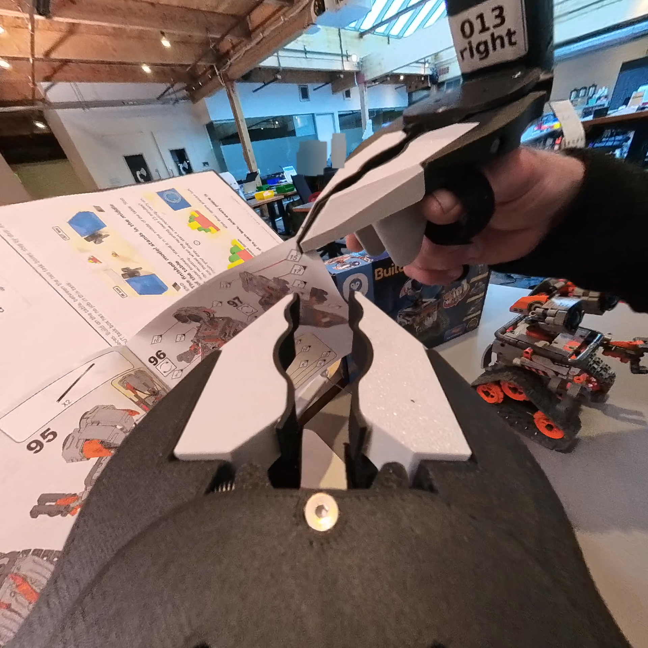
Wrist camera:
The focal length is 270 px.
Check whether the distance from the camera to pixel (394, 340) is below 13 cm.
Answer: Yes.
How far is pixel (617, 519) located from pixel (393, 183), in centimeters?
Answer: Around 40.8 cm, point to point.
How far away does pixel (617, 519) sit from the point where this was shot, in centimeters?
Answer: About 27.9 cm.
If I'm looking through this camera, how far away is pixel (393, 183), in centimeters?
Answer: Maybe 12.3 cm.
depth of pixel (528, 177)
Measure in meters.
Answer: Roughly 0.153 m.
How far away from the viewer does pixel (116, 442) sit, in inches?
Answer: I'd estimate 6.4 in.
